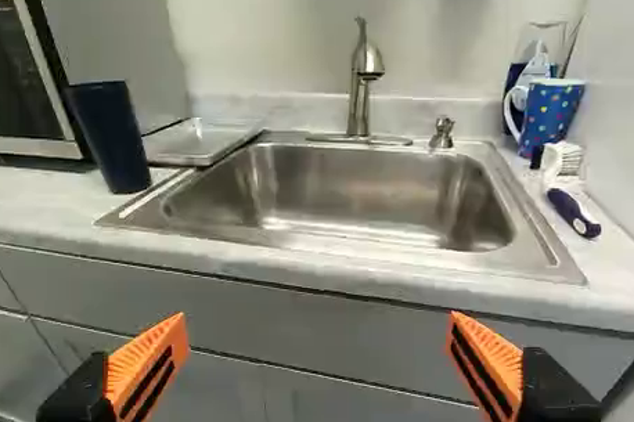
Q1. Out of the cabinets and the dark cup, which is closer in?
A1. the dark cup

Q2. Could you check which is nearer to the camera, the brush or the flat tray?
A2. the brush

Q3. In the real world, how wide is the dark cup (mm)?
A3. roughly 80 mm

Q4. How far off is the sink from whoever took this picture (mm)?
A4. roughly 836 mm

